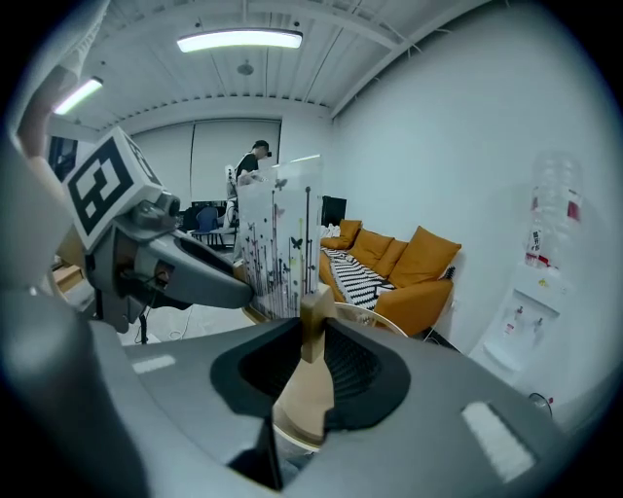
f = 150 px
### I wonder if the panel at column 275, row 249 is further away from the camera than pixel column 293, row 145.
no

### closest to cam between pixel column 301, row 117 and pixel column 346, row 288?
pixel column 346, row 288

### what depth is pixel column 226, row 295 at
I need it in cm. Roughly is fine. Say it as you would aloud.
ten centimetres

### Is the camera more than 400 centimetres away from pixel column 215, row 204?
no

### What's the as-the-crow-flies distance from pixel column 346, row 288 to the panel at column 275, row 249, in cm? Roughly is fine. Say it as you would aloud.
ninety-four centimetres

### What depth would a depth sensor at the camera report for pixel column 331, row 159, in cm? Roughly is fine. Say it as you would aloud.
two hundred forty-nine centimetres

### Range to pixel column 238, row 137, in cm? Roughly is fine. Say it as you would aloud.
two hundred eighteen centimetres

